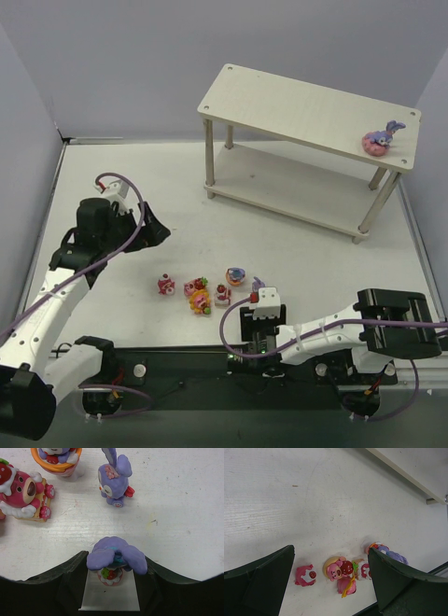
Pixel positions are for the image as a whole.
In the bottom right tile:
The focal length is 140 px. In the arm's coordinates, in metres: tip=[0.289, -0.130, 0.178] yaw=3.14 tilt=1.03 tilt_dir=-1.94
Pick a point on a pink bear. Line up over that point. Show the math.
Pink bear: at (335, 570)
Where the gripper would land: (293, 544)
Gap right in the picture ≈ 0.083 m
Gap up in the picture ≈ -0.057 m
Picture right, in the arm's axes = (cos(yaw), sin(yaw)) = (cos(3.14), sin(3.14)) = (-1.000, 0.002)
Picture up, in the arm's axes = (-sin(yaw), cos(yaw)) = (-0.002, -1.000)
Move = gap right × picture right + gap up × picture up = 0.083 × (-1.000, 0.002) + (-0.057) × (-0.002, -1.000) = (-0.083, 0.057) m
New position = tip + move = (0.289, -0.130) + (-0.083, 0.057) = (0.206, -0.073) m
Distance to move = √((-0.083)² + 0.057²) = 0.101 m
Lined up to begin with (within 0.02 m)? 0.101 ≥ 0.02, so no
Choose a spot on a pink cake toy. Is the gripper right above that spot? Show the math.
Pink cake toy: at (305, 575)
Where the gripper would land: (293, 544)
Gap right in the picture ≈ 0.009 m
Gap up in the picture ≈ -0.056 m
Picture right, in the arm's axes = (cos(yaw), sin(yaw)) = (cos(3.14), sin(3.14)) = (-1.000, 0.002)
Picture up, in the arm's axes = (-sin(yaw), cos(yaw)) = (-0.002, -1.000)
Move = gap right × picture right + gap up × picture up = 0.009 × (-1.000, 0.002) + (-0.056) × (-0.002, -1.000) = (-0.009, 0.056) m
New position = tip + move = (0.289, -0.130) + (-0.009, 0.056) = (0.280, -0.074) m
Distance to move = √((-0.009)² + 0.056²) = 0.057 m
Lined up (within 0.02 m)? 0.057 ≥ 0.02, so no
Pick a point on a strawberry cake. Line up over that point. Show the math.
Strawberry cake: at (364, 569)
Where the gripper would land: (293, 544)
Gap right in the picture ≈ 0.161 m
Gap up in the picture ≈ -0.062 m
Picture right, in the arm's axes = (cos(yaw), sin(yaw)) = (cos(3.14), sin(3.14)) = (-1.000, 0.002)
Picture up, in the arm's axes = (-sin(yaw), cos(yaw)) = (-0.002, -1.000)
Move = gap right × picture right + gap up × picture up = 0.161 × (-1.000, 0.002) + (-0.062) × (-0.002, -1.000) = (-0.161, 0.062) m
New position = tip + move = (0.289, -0.130) + (-0.161, 0.062) = (0.128, -0.068) m
Distance to move = √((-0.161)² + 0.062²) = 0.173 m
Lined up to begin with (within 0.02 m)? 0.173 ≥ 0.02, so no
